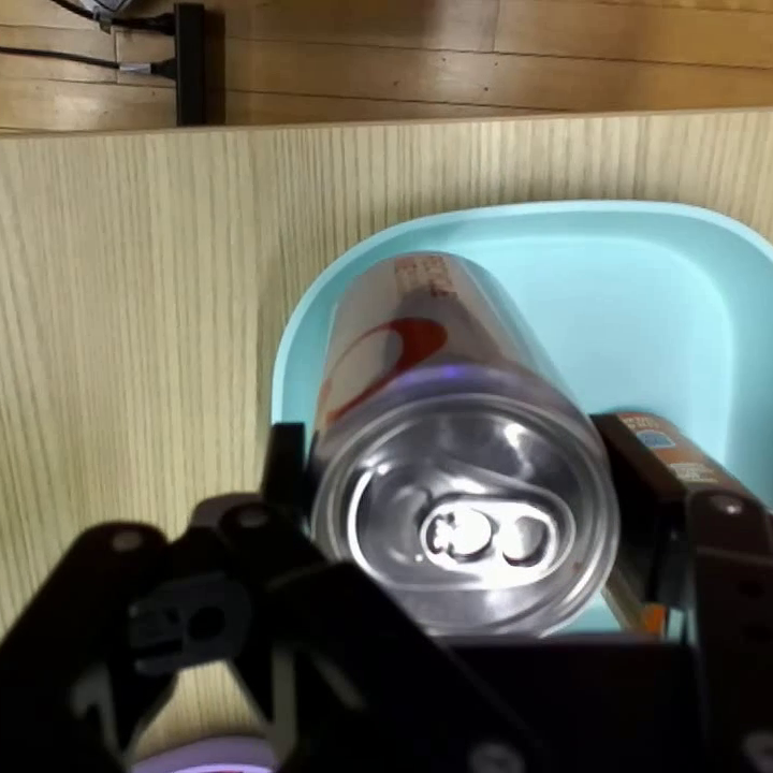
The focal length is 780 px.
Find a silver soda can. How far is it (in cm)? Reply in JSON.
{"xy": [467, 500], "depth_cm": 13.7}
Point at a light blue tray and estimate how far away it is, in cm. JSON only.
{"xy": [662, 302], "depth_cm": 28.4}
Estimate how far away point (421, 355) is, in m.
0.149
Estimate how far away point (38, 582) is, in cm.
33.4
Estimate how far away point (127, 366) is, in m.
0.302
